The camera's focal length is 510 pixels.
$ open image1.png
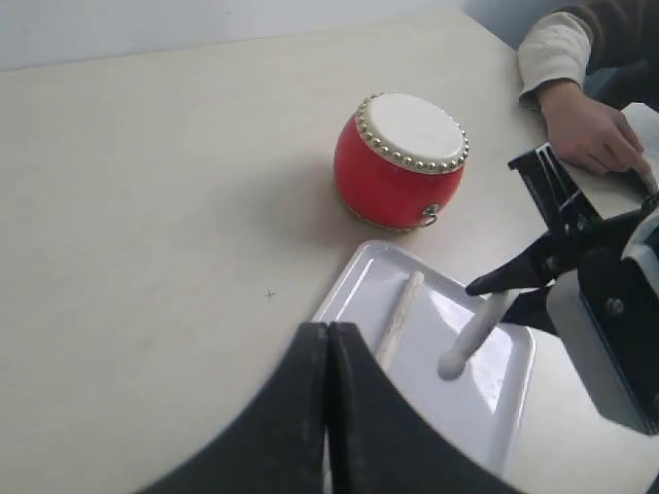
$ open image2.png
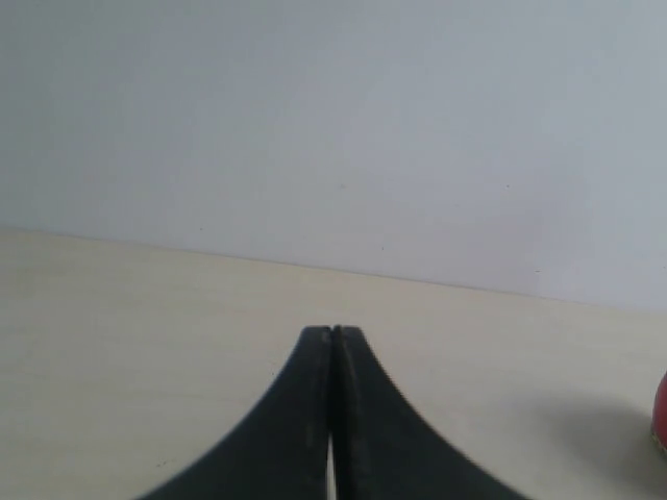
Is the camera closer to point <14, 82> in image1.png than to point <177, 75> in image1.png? yes
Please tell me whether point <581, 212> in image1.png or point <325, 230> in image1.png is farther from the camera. Point <325, 230> in image1.png is the farther one.
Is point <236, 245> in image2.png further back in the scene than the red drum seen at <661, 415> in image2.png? yes
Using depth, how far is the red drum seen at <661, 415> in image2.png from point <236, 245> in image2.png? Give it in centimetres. I'd say 50.5 centimeters.
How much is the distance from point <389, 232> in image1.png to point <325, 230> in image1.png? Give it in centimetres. It comes to 7.3 centimeters.
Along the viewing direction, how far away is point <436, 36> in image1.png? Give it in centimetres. Its depth is about 90.5 centimeters.
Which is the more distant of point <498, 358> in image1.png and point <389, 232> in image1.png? It would be point <389, 232> in image1.png.
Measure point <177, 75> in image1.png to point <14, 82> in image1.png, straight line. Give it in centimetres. It comes to 17.4 centimeters.
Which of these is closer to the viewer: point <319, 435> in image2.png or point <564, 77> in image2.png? Going with point <319, 435> in image2.png.
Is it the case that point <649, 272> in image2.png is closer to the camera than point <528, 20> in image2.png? no
